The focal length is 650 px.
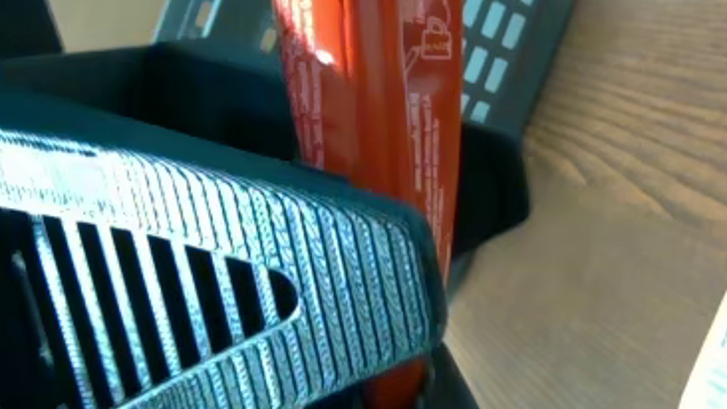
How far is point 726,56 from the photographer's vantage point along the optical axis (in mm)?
376

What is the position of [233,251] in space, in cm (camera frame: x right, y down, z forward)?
(-1.4, 0.5, 6.9)

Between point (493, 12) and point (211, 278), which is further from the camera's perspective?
point (493, 12)

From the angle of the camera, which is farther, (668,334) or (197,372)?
(668,334)

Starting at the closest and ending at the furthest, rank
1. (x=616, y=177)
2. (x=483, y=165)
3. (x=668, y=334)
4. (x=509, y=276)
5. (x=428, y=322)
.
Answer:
1. (x=428, y=322)
2. (x=483, y=165)
3. (x=668, y=334)
4. (x=616, y=177)
5. (x=509, y=276)

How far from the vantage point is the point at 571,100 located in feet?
1.593

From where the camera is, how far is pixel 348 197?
0.217 feet

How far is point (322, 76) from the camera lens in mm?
77

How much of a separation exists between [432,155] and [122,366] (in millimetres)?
47

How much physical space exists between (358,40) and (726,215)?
344 mm

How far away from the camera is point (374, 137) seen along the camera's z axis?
0.079 m

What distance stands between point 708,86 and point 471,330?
0.254 metres

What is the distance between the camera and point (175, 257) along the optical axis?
0.071 meters

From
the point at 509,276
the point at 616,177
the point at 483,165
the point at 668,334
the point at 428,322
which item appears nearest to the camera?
the point at 428,322

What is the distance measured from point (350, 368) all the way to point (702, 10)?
0.421m

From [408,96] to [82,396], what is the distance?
57mm

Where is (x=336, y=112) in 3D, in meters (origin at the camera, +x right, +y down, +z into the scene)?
(-0.003, -0.011, 0.078)

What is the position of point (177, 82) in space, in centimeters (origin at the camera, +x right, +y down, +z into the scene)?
(-3.7, -2.5, 12.9)

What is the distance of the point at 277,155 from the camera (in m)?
0.123

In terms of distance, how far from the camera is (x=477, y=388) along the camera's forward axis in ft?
1.639

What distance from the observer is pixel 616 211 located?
1.382ft
